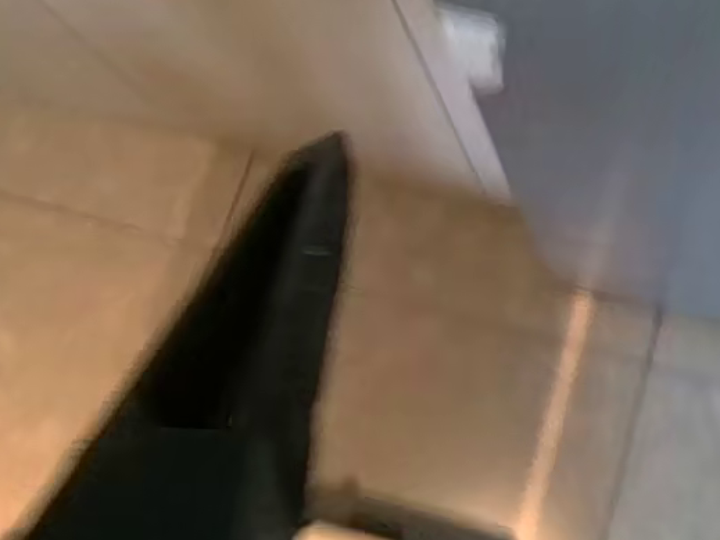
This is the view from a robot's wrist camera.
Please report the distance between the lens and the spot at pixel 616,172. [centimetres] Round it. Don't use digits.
seventy-one centimetres
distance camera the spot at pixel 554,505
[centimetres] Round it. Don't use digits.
one hundred ten centimetres
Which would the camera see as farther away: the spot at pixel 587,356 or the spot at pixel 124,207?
the spot at pixel 124,207
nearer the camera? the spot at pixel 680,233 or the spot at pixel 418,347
the spot at pixel 680,233
